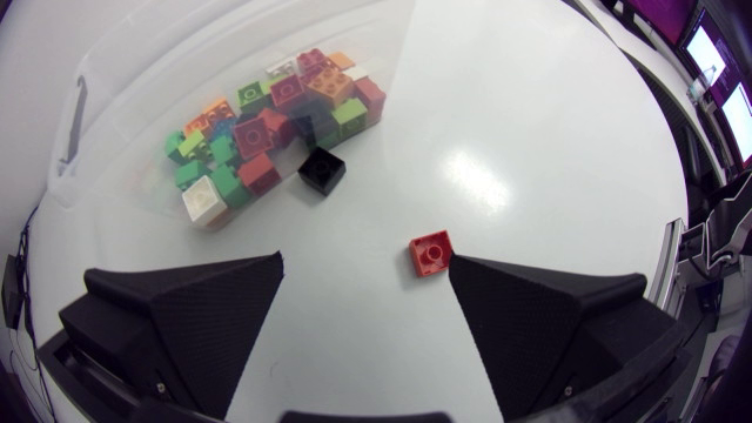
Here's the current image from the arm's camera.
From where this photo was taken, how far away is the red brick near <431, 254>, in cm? 21.8 centimeters
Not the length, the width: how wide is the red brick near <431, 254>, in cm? 3.6 centimeters
